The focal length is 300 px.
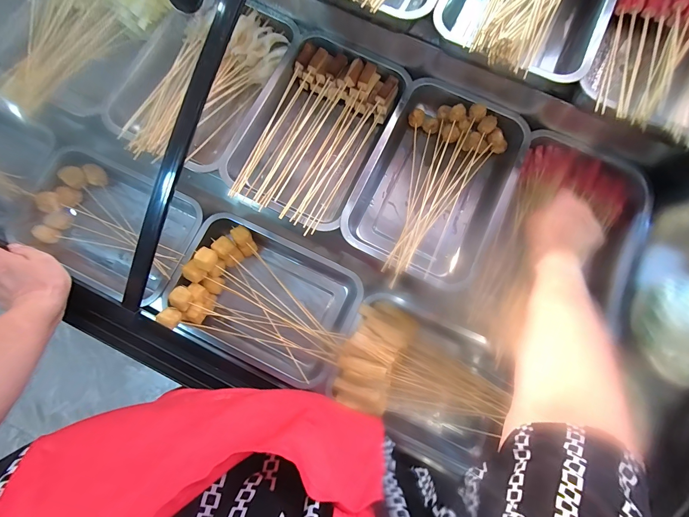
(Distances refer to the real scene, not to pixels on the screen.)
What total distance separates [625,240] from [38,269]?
80.1 cm

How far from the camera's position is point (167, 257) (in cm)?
55.2

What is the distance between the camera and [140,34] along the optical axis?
0.492 meters

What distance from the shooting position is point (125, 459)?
0.196m

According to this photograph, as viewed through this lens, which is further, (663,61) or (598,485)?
(663,61)

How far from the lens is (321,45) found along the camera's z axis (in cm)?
49.0

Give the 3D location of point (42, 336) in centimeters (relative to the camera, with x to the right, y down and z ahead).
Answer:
(-33.7, 8.7, 33.9)

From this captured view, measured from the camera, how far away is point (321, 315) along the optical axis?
570mm

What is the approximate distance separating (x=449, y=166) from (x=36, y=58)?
2.116ft

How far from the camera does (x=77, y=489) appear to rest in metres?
0.173

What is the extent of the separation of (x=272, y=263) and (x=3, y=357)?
0.362 metres

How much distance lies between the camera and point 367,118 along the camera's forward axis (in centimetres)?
49.9

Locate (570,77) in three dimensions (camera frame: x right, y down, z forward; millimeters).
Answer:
(286, -229, 386)

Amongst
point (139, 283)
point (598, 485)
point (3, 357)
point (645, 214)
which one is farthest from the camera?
point (645, 214)

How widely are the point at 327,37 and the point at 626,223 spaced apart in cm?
55.1

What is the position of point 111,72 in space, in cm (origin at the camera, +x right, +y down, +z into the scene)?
(-39.8, -31.8, 51.9)

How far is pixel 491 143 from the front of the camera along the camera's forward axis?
0.484 metres

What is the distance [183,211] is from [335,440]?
0.528 metres

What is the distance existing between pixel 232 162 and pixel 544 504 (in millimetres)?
512

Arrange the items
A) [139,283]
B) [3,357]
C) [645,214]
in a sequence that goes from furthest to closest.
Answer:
1. [645,214]
2. [139,283]
3. [3,357]

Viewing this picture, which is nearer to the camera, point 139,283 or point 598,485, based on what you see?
point 598,485

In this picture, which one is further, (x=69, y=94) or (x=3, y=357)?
(x=69, y=94)

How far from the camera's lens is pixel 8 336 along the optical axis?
0.305 meters
